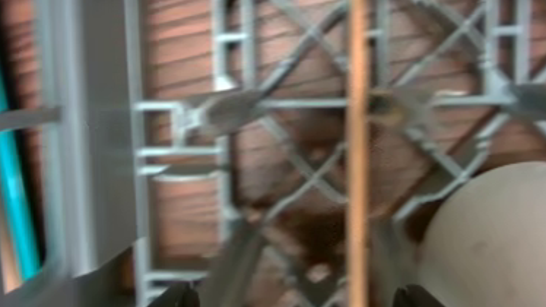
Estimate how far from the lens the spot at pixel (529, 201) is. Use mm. 135 mm
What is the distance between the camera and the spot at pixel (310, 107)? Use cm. 19.0 cm
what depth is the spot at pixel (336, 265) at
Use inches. 8.1 in
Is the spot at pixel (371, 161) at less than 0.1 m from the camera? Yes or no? No
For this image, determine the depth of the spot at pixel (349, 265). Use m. 0.181 m
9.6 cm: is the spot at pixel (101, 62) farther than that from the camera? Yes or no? Yes
